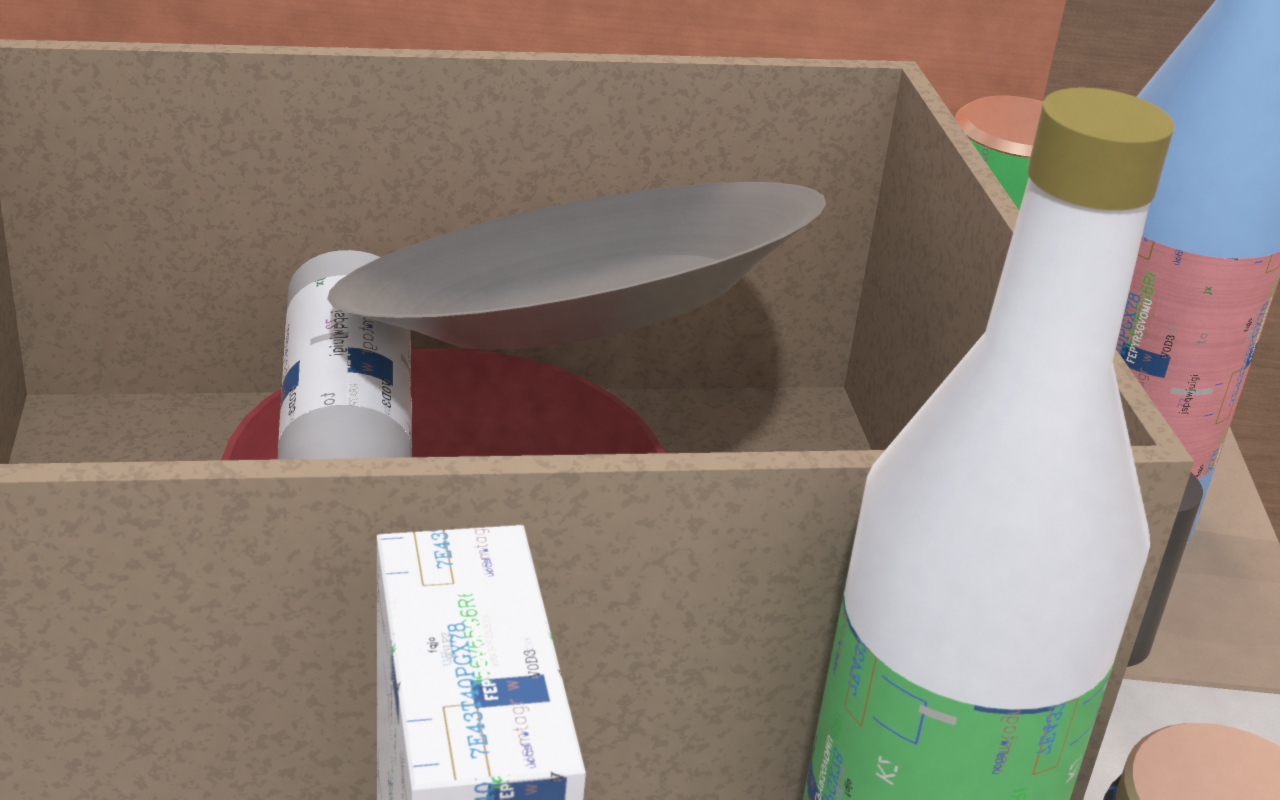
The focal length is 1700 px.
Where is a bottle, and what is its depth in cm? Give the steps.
Pixel: (1006, 506)
Edges: (899, 433), (1137, 481)
Span in pixels = sqrt((1137 - 899)**2 + (481 - 433)**2) = 243 px
Real span ~ 6.1 cm
Depth = focal length * real span / span in pixels = 1700 * 6.1 / 243 = 42.7 cm
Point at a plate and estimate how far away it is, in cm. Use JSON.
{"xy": [579, 265], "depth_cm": 70.0}
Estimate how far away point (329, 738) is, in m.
0.518
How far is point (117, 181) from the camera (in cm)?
71.9
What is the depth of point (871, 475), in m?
0.459
